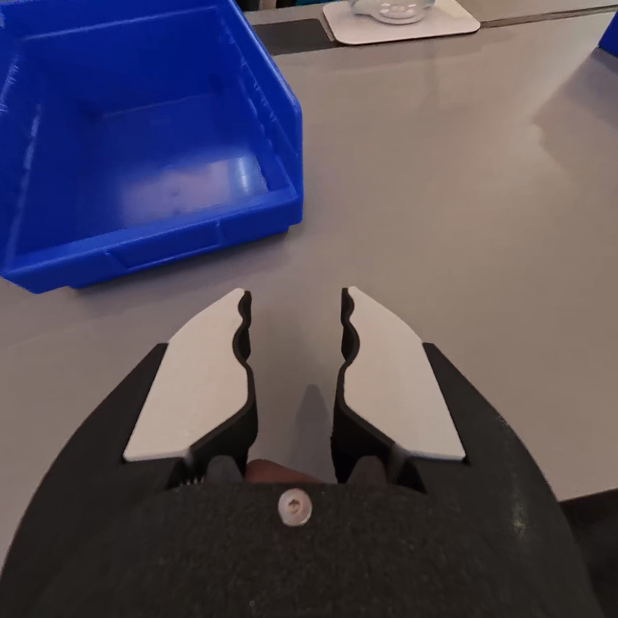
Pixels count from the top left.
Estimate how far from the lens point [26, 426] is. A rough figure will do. 18 centimetres
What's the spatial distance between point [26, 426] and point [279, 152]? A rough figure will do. 26 centimetres
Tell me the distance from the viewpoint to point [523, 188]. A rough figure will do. 28 centimetres
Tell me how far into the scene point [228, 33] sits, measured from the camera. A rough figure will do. 28 centimetres
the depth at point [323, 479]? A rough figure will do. 16 centimetres
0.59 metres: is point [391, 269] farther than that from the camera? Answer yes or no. No
